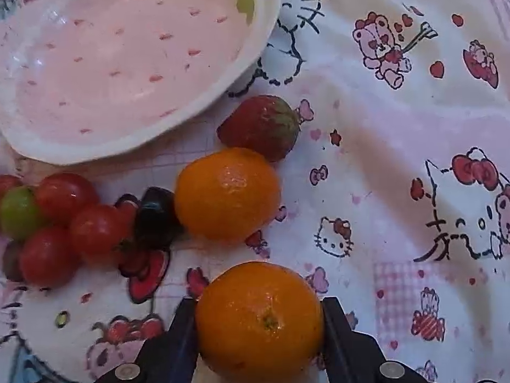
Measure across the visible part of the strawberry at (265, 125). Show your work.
Physical size ≈ 3.1 cm
Opposite edges: (231, 113), (296, 137)
Size in the image = √((296 − 231)² + (137 − 113)²) = 69 px
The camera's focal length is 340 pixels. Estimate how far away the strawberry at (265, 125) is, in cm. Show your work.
Distance = focal length × physical size ÷ size in the image = 340 × 3.1 ÷ 69 = 15.3 cm
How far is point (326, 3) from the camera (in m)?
0.177
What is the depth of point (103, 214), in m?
0.141
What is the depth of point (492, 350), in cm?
11.3
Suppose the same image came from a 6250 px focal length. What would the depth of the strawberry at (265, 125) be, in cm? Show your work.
Distance = focal length × physical size ÷ size in the image = 6250 × 3.1 ÷ 69 = 280.8 cm
